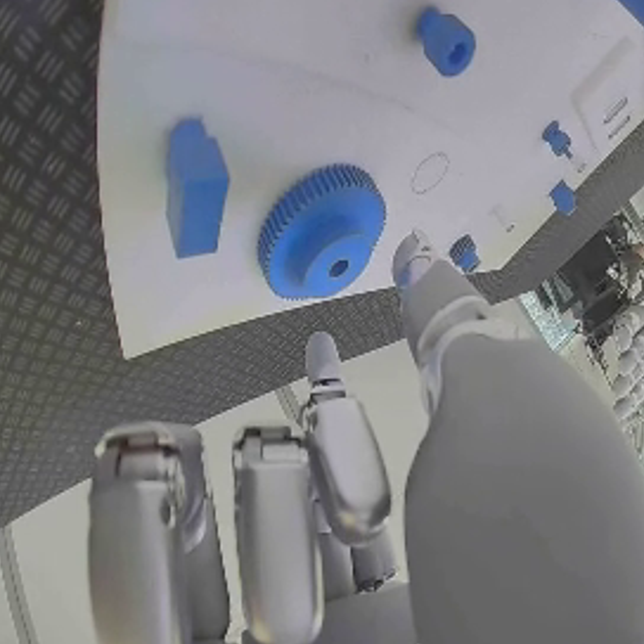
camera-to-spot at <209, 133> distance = 10 cm.
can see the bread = Nope.
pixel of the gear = <323, 226>
